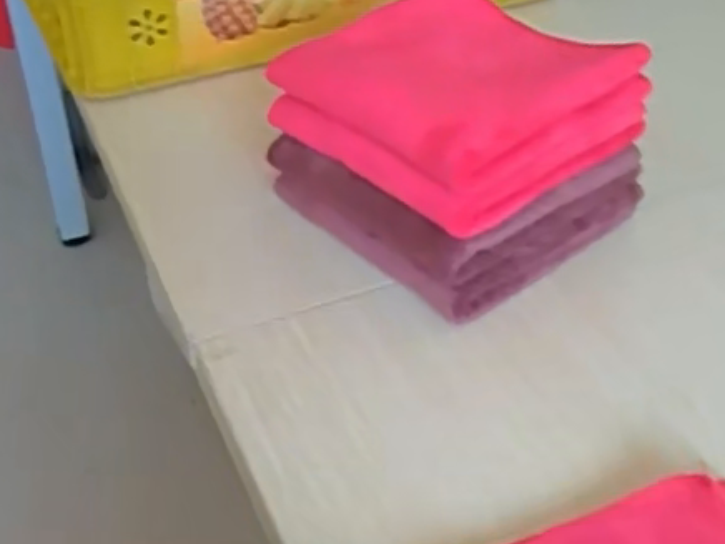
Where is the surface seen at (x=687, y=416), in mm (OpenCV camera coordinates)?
(159, 70, 500)

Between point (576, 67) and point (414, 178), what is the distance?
126 mm

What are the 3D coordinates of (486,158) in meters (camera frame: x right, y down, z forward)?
(0.062, -0.057, 0.488)

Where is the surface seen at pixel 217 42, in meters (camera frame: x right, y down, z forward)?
(-0.118, -0.186, 0.777)

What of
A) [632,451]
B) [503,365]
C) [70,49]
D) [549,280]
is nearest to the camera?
[632,451]

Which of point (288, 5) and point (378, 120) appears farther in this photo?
point (288, 5)

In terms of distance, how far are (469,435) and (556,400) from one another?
0.050 m

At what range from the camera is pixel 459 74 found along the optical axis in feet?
1.830

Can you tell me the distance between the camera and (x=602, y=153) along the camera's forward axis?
56.9 centimetres

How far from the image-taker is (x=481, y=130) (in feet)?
1.644

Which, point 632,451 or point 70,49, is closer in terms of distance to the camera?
point 632,451

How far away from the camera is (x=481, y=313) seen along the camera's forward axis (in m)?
0.559

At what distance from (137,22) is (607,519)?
0.497 meters

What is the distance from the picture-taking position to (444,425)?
50.0cm

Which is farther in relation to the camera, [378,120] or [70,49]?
[70,49]

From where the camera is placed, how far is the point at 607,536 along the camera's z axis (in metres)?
0.426

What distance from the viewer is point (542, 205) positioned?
554 mm

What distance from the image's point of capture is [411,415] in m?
0.507

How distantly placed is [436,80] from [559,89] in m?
0.069

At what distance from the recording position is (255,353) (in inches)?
21.65

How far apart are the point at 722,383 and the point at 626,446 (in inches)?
2.79

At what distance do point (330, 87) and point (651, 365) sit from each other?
0.765 feet

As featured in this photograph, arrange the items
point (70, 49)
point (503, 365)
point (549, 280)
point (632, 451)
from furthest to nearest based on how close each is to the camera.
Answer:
point (70, 49) > point (549, 280) > point (503, 365) > point (632, 451)
